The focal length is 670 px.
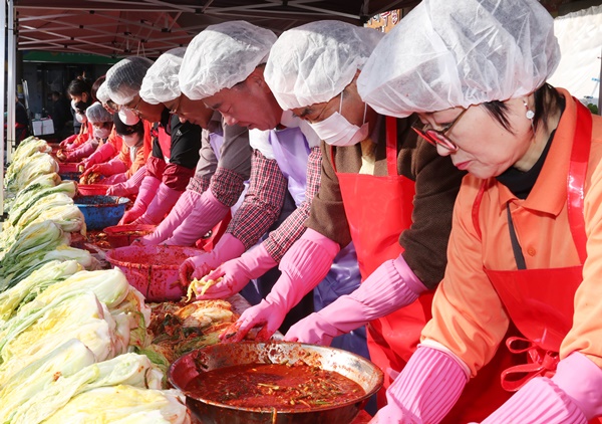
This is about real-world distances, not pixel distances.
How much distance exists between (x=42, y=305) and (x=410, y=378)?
47.9 inches

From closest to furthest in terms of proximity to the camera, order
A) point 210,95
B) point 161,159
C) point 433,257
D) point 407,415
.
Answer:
point 407,415 < point 433,257 < point 210,95 < point 161,159

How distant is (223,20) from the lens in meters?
7.55

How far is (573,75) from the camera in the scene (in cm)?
757

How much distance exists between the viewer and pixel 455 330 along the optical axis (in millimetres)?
2107

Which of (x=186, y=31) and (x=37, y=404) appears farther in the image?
(x=186, y=31)

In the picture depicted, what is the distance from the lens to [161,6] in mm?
6668

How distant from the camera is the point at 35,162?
271 inches

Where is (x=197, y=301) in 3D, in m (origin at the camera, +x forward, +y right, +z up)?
(3.16, -0.49, -0.42)

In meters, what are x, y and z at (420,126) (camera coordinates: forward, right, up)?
(2.35, 0.42, 0.30)

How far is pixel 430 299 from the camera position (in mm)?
2752

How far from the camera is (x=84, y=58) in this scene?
822 inches

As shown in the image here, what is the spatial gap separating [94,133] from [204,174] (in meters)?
6.61

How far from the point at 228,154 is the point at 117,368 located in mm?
2915

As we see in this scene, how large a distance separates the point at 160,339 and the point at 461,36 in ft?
5.62

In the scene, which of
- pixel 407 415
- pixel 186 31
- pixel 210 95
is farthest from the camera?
pixel 186 31

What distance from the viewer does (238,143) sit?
4410 millimetres

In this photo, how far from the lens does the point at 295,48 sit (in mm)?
2775

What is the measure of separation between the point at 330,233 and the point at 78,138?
1142 cm

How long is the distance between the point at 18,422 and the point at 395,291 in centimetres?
144

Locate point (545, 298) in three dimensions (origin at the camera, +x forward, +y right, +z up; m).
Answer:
(1.97, 0.71, -0.25)

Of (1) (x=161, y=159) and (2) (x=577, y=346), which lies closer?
(2) (x=577, y=346)

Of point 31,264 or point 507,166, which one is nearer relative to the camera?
point 507,166
